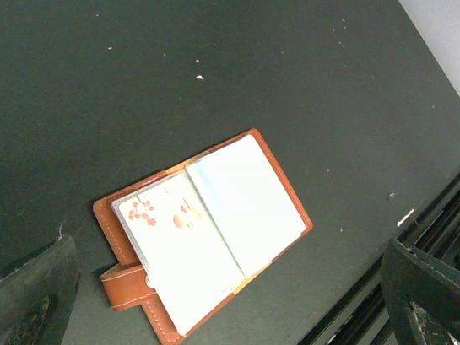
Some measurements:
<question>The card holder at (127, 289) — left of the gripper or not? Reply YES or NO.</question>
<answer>YES.</answer>
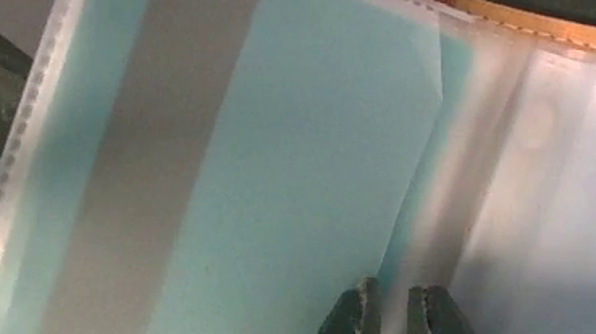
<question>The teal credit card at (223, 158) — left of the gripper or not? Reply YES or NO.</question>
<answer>YES.</answer>
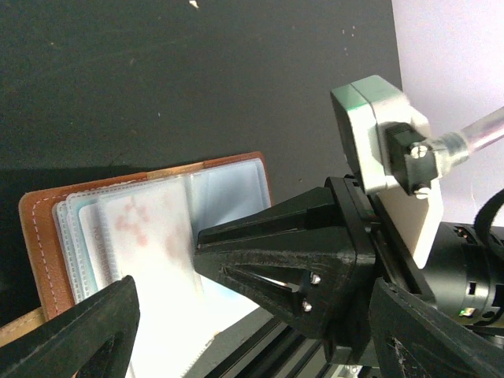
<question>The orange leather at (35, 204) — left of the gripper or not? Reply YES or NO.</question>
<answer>YES.</answer>
